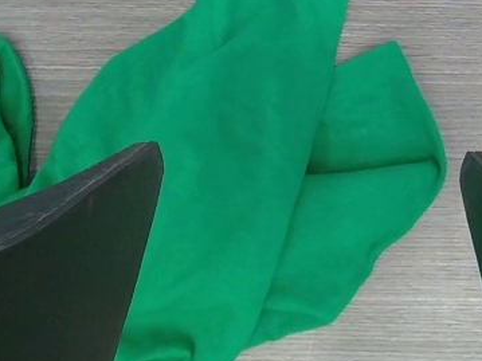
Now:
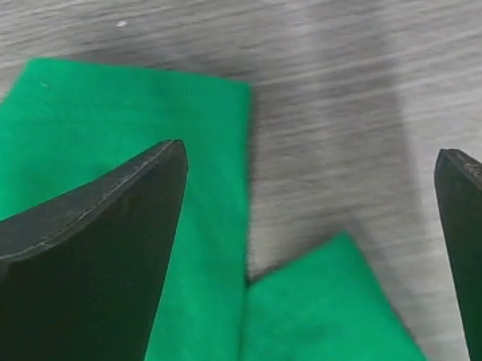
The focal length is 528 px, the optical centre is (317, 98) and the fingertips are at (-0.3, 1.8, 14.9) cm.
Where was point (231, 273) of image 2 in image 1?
[328, 55]
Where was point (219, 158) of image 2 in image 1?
out of view
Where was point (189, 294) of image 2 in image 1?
[306, 55]
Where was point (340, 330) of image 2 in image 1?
[384, 101]
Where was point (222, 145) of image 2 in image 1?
out of view
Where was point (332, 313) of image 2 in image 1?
[380, 89]
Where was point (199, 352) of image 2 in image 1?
[306, 86]
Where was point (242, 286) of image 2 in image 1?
[332, 65]
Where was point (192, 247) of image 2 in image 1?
[311, 34]
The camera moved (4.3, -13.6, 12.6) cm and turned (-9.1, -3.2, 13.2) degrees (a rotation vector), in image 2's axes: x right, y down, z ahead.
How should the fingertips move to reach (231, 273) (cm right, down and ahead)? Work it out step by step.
In image 1: (328, 55)
Lens distortion: small
Corrected for the turn = (328, 55) rotated by (9.1, 3.2, -13.2) degrees = (338, -36)
Disparity in y = -36 - 273 = -309 px
Pixels from centre = -36 - 98 = -134 px
Depth = (focal length · move down - pixels from centre · move ahead) / disparity = (528 · (-13.6) - (-134) · 12.6) / (-309) = (-7180.8 - (-1688.4)) / (-309) = -5492.4 / (-309) = 17.8 cm
Right of the camera = (x - centre x) · depth / focal length = (231 - 317) · 17.8 / 528 = -2.9 cm
Down from the camera = (y - centre y) · depth / focal length = (273 - 98) · 17.8 / 528 = 5.9 cm
From the fingertips = (right, down, depth) - fingertips = (-2.9, 5.9, 17.8) - (-0.3, 1.8, 14.9) = (-2.6, 4.1, 2.9) cm
Between the fingers? no
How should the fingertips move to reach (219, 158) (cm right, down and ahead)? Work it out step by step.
In image 1: out of view, so can't triangulate
Estimated depth ≈ 18.4 cm
Right of the camera = (x - centre x) · depth / focal length = (219 - 317) · 18.4 / 528 = -3.4 cm
Down from the camera = (y - centre y) · depth / focal length = (158 - 98) · 18.4 / 528 = 2.1 cm
From the fingertips = (right, down, depth) - fingertips = (-3.4, 2.1, 18.4) - (-0.3, 1.8, 14.9) = (-3.1, 0.3, 3.5) cm
Between the fingers? no
